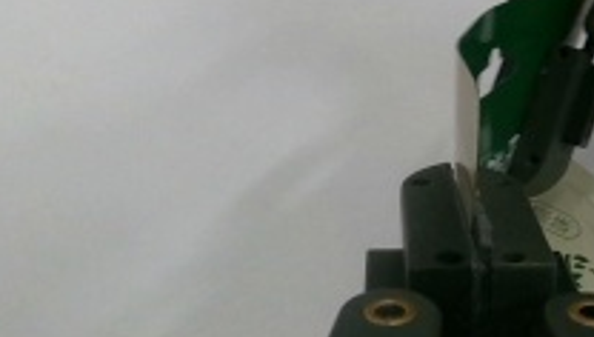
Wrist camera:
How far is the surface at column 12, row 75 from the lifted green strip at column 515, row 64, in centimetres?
18.0

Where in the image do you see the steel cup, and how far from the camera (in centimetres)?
not in the image

